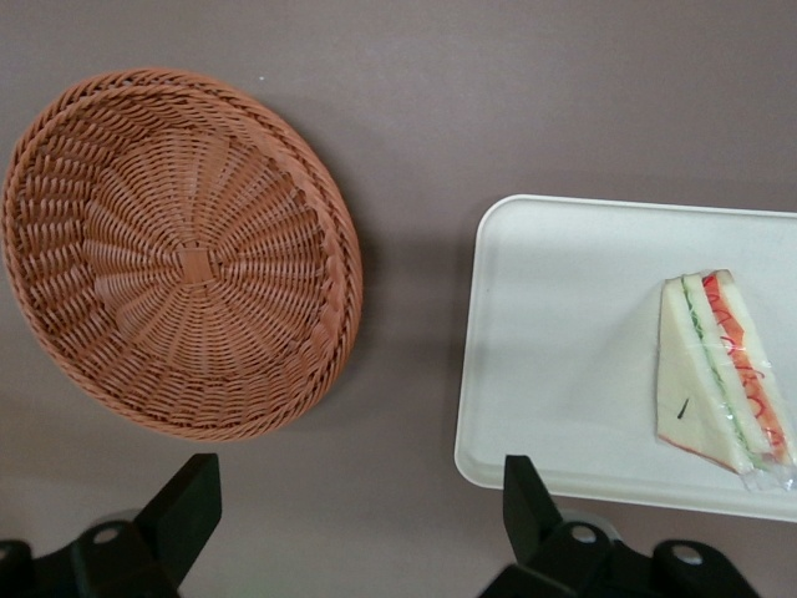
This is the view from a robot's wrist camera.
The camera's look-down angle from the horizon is 72°.
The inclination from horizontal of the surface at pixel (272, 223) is 3°.
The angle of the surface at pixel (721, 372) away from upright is 46°.
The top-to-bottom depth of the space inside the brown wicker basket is 5 centimeters.
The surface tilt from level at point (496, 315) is 0°.
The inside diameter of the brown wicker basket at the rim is 27 centimeters.
